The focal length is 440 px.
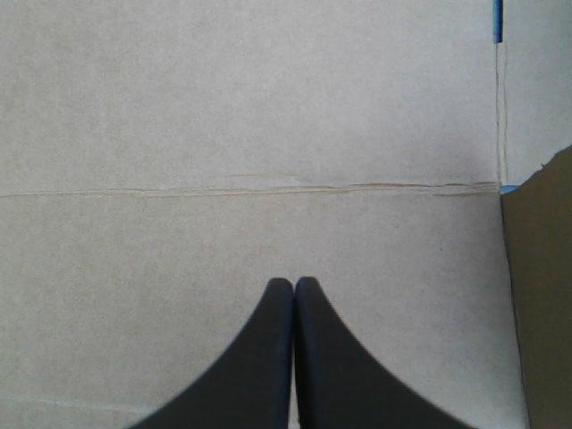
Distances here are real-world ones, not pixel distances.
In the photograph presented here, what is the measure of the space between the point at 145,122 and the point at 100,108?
2.6cm

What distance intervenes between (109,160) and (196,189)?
5.0 cm

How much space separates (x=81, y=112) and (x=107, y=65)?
1.11 inches

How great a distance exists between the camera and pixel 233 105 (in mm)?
216

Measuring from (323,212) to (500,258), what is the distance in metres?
0.079

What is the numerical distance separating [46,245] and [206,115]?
0.368 ft

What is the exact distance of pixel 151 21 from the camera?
0.222 m

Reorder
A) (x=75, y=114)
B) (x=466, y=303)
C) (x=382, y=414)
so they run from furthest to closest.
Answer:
1. (x=75, y=114)
2. (x=466, y=303)
3. (x=382, y=414)

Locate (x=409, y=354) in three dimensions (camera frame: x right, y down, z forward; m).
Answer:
(0.055, 0.070, 0.195)

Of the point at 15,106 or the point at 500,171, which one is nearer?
the point at 500,171

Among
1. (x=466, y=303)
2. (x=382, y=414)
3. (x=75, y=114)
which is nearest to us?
(x=382, y=414)

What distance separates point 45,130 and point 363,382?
228 millimetres

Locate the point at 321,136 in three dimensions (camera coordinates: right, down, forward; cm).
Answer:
(1.7, -2.7, 20.7)

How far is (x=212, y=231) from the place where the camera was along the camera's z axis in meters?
0.217

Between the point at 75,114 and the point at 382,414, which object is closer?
the point at 382,414

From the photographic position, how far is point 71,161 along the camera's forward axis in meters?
0.235

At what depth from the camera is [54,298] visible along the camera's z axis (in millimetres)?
237

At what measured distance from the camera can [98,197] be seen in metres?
0.232

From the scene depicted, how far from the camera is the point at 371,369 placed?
0.076m

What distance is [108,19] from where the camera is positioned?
0.228m

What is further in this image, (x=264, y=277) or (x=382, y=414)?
(x=264, y=277)

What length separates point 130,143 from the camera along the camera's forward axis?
228mm

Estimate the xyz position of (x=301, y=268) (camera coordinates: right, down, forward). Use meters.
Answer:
(0.008, 0.035, 0.208)
